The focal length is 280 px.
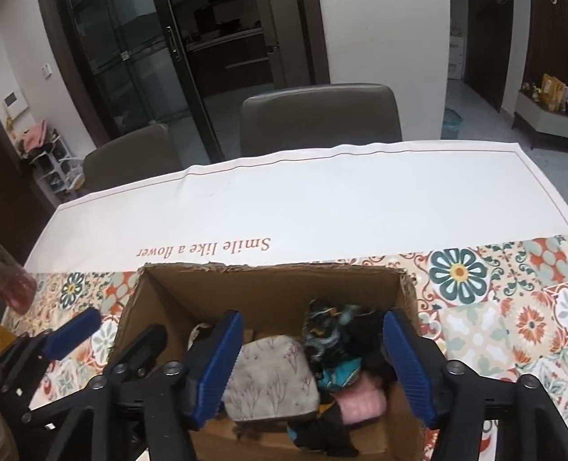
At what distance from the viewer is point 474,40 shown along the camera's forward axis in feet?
6.563

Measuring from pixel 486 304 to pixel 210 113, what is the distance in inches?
121.92

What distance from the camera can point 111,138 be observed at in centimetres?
160.9

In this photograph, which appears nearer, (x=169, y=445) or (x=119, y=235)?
(x=169, y=445)

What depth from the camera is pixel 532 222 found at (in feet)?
1.095

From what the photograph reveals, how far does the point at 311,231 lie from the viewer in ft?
1.407

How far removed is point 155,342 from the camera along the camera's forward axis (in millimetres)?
136

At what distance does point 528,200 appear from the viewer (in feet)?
1.204

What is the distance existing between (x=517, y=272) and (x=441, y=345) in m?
0.174

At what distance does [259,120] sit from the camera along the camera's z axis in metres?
0.610

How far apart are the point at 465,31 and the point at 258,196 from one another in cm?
355.9

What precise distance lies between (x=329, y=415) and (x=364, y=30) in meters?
1.341

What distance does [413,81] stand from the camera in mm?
1101

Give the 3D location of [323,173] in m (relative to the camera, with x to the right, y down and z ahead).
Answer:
(0.075, -0.110, 0.520)

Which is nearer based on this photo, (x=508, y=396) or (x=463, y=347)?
(x=508, y=396)

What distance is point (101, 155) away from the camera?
677 millimetres

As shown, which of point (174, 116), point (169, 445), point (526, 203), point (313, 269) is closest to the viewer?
point (169, 445)

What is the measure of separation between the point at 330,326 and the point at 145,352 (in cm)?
13.9

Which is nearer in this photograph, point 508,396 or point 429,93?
point 508,396

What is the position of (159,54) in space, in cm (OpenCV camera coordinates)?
(-72.6, -98.4, 120.1)

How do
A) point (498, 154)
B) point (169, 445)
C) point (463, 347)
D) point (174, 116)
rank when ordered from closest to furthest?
point (169, 445) < point (463, 347) < point (498, 154) < point (174, 116)

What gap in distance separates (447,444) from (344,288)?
0.545 feet

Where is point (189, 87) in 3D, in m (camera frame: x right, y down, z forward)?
(-0.544, -0.796, 1.335)
